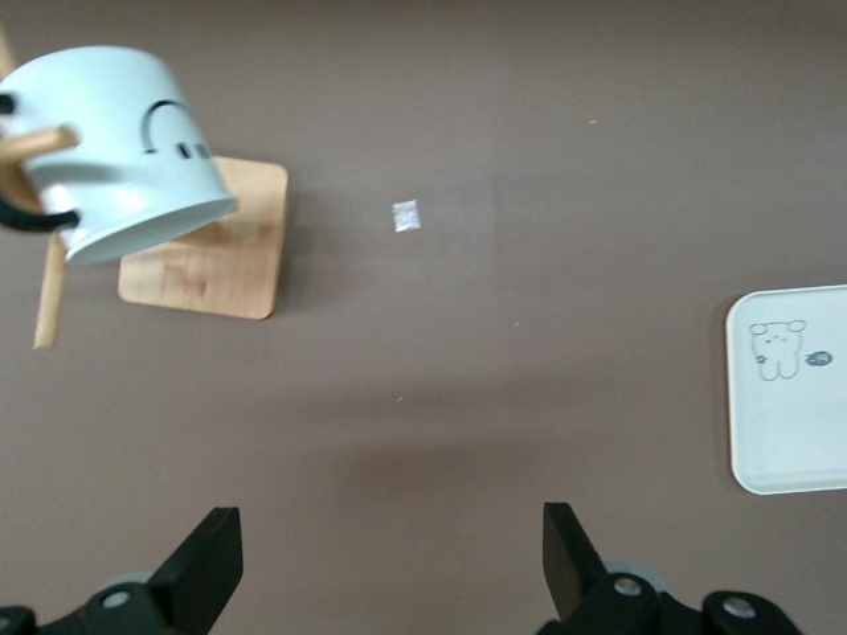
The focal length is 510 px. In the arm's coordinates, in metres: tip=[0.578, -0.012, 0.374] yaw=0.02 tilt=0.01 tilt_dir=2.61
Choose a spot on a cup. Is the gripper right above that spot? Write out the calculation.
Cup: at (139, 184)
Where the gripper would land: (422, 352)
Error right in the image ≈ -0.134 m
Error up in the image ≈ 0.128 m
Image right, in the arm's axes = (cos(yaw), sin(yaw)) = (cos(0.02), sin(0.02)) = (1.000, 0.020)
Image up, in the arm's axes = (-sin(yaw), cos(yaw)) = (-0.020, 1.000)
Move = error right × image right + error up × image up = -0.134 × (1.000, 0.020) + 0.128 × (-0.020, 1.000) = (-0.137, 0.125) m
Target = tip + move = (0.578, -0.012) + (-0.137, 0.125) = (0.441, 0.113) m
Length of the move = √((-0.137)² + 0.125²) = 0.185 m
Lined up (within 0.02 m)? 0.185 ≥ 0.02, so no
